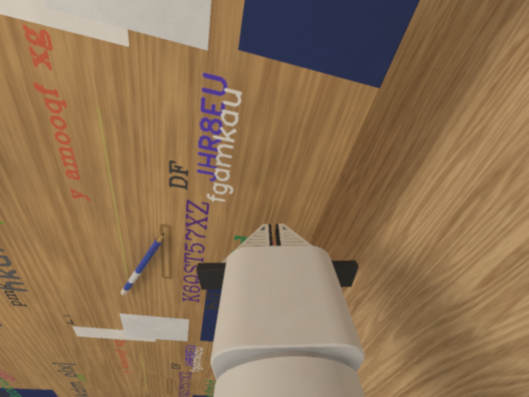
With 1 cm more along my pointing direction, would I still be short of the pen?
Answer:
Yes
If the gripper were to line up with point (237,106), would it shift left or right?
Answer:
left
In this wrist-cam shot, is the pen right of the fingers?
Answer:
No
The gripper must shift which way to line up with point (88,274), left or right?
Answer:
left
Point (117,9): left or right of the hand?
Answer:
left
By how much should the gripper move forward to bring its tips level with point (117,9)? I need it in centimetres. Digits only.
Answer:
3.2
